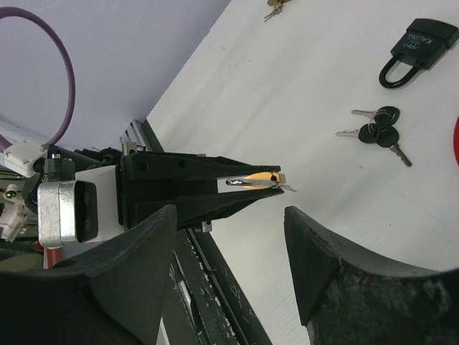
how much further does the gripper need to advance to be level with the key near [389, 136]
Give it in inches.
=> 6.9 in
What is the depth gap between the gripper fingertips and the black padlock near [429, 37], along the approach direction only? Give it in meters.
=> 0.259 m
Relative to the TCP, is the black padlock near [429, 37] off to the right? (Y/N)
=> Y
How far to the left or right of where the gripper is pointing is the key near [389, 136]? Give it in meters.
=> 0.193 m to the right
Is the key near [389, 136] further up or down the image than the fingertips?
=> up
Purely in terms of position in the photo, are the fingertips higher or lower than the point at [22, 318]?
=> higher
